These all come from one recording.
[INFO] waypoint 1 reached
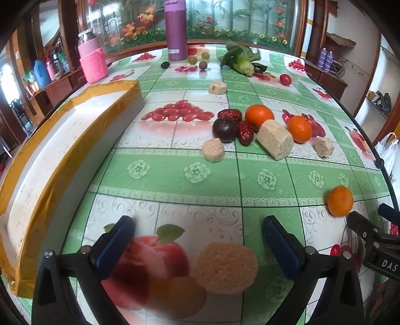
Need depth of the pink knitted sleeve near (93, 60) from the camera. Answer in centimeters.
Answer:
27.5
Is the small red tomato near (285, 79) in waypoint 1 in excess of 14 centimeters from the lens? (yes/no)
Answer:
Yes
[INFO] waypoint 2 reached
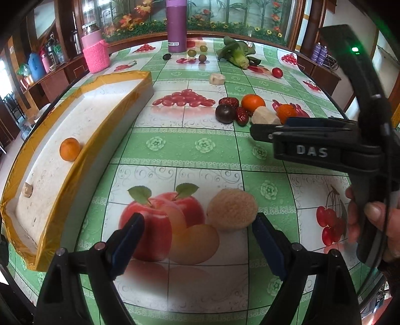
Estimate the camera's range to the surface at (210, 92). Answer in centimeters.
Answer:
23.8
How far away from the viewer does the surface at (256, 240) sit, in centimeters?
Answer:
12.1
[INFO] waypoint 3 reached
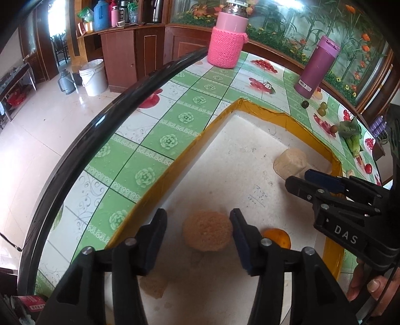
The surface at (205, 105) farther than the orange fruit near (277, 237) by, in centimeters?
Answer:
10.7
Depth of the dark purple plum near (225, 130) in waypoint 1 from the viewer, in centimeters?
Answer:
15.1
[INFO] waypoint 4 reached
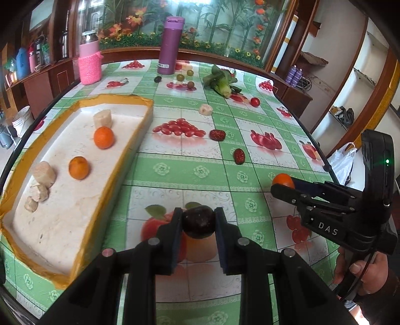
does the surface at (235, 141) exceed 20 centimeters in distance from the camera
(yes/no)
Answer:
Yes
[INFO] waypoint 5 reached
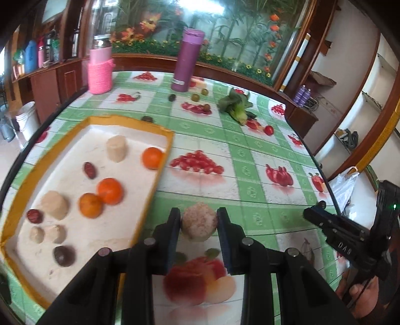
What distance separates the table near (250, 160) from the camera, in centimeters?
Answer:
32.1
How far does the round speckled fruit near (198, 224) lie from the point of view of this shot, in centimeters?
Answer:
11.1
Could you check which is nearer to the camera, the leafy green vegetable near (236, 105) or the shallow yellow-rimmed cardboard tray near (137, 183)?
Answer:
shallow yellow-rimmed cardboard tray
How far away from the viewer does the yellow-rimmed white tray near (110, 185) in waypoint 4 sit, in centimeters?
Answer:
13.0
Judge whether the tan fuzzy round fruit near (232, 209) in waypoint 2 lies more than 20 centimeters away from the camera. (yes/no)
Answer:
No
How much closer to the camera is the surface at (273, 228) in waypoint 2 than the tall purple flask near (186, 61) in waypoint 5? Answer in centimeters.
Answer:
29.2
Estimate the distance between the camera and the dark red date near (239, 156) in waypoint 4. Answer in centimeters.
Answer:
24.9
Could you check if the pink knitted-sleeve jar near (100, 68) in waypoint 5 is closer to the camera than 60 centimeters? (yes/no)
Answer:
Yes
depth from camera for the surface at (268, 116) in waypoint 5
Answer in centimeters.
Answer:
54.1
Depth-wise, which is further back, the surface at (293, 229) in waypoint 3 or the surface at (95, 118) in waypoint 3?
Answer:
surface at (95, 118) in waypoint 3
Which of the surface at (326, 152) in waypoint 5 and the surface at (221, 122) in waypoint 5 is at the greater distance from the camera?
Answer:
surface at (326, 152) in waypoint 5
